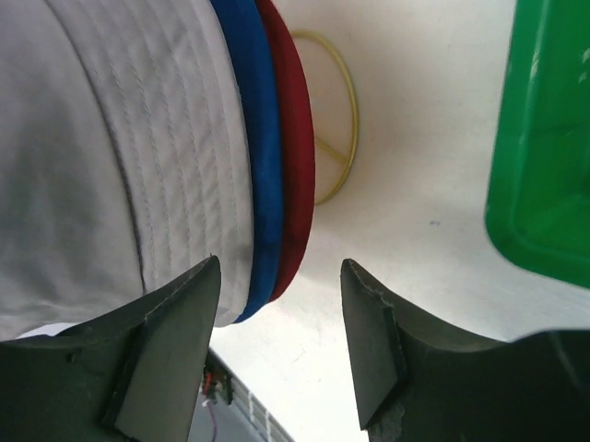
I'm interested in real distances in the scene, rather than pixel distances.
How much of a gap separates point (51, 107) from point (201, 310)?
0.281 ft

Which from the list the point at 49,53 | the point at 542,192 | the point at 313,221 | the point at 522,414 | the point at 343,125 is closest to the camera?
the point at 522,414

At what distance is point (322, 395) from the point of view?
0.386 m

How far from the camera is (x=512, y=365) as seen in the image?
0.043 m

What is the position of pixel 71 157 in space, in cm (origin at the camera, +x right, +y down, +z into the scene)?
(-7.9, -2.4, 12.6)

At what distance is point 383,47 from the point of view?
0.752ft

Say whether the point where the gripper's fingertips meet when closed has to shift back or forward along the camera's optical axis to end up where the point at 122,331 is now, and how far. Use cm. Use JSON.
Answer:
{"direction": "back", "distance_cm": 7.6}

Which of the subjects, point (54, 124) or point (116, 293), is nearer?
point (54, 124)

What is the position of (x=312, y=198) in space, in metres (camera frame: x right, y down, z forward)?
(0.007, -0.012, 0.150)

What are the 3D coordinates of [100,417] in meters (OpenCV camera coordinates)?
(-0.034, 0.033, 0.062)

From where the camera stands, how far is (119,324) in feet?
0.260

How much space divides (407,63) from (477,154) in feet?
0.233

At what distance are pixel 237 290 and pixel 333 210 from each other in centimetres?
15.5

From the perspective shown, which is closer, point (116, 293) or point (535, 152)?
point (535, 152)

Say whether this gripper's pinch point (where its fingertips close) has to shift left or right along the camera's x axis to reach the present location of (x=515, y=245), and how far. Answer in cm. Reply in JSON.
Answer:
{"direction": "right", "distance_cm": 9.0}

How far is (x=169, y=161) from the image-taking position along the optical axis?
5.33 inches

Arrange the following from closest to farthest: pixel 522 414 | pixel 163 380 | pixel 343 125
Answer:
1. pixel 522 414
2. pixel 163 380
3. pixel 343 125

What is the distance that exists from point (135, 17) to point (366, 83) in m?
0.162

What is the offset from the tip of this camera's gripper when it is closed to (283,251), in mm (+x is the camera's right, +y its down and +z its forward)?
(1, -5, 11)

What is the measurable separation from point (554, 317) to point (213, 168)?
0.188m

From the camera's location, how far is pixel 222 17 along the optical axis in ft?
0.430

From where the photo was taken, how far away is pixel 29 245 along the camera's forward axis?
12.7 cm

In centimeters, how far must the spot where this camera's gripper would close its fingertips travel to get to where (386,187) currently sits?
13.4

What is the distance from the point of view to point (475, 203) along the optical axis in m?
0.207

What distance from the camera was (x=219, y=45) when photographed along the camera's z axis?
129 millimetres

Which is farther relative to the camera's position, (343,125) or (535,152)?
(343,125)

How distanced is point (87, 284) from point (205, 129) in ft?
0.255
